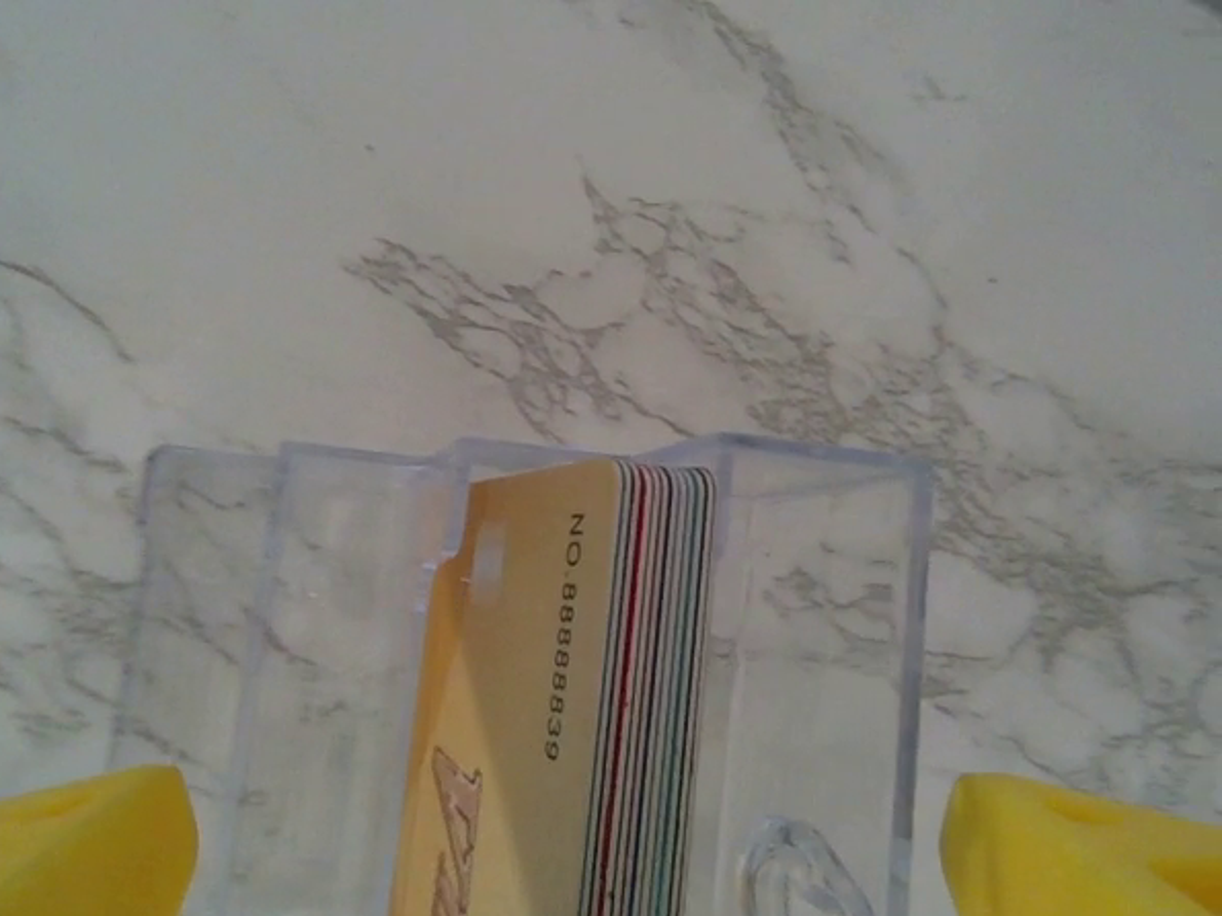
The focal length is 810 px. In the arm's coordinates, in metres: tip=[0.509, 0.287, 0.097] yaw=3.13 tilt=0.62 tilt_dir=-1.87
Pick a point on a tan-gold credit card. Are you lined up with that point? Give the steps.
Tan-gold credit card: pixel (549, 779)
Where the gripper would land if lowered straight down: (569, 811)
Gap right in the image ≈ -0.005 m
Gap up in the image ≈ 0.006 m
Image right, in the arm's axes = (cos(yaw), sin(yaw)) = (cos(3.13), sin(3.13)) = (-1.000, 0.012)
Image up, in the arm's axes = (-sin(yaw), cos(yaw)) = (-0.012, -1.000)
Move = gap right × image right + gap up × image up = -0.005 × (-1.000, 0.012) + 0.006 × (-0.012, -1.000) = (0.005, -0.006) m
Target = tip + move = (0.509, 0.287) + (0.005, -0.006) = (0.514, 0.281) m
Length of the move = √(0.005² + (-0.006)²) = 0.008 m
Lined up (within 0.02 m)? 0.008 < 0.02, so yes
